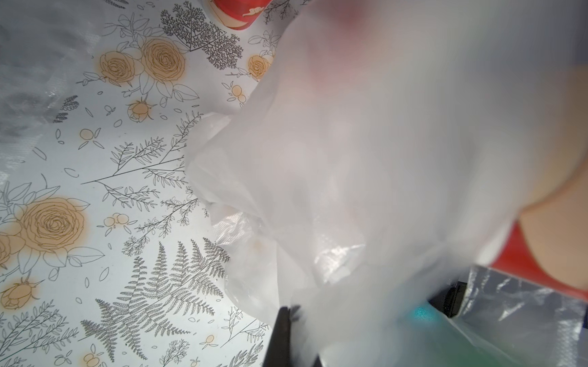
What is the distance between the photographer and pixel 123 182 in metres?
0.21

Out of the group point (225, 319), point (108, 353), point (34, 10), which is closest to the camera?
point (34, 10)

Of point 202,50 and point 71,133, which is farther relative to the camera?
point 202,50

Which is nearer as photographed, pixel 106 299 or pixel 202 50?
pixel 106 299

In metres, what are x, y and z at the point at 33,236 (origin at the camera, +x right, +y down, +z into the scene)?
(-0.217, 0.041, 0.183)

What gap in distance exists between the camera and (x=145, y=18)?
0.732 ft

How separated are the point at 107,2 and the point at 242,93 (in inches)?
5.55

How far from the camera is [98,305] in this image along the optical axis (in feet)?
0.68

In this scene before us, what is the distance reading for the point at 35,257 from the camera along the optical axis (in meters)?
0.18

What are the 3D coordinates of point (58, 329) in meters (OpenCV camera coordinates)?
(-0.206, 0.120, 0.191)

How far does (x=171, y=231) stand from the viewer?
0.781 ft

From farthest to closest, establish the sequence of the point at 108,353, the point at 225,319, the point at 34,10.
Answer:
1. the point at 225,319
2. the point at 108,353
3. the point at 34,10

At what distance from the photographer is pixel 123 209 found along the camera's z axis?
215 mm

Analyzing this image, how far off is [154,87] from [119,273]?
0.17 m

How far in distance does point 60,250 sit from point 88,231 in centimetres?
2.3

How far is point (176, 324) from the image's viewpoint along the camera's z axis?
242mm

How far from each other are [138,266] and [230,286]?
0.327 ft

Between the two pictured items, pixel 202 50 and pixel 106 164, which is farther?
pixel 202 50

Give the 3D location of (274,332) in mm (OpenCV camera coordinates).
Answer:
(-7, 48, 78)

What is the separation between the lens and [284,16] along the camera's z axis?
0.31 m

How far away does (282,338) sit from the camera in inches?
2.92

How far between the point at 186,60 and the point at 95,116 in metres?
0.10

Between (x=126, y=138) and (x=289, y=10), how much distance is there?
254mm
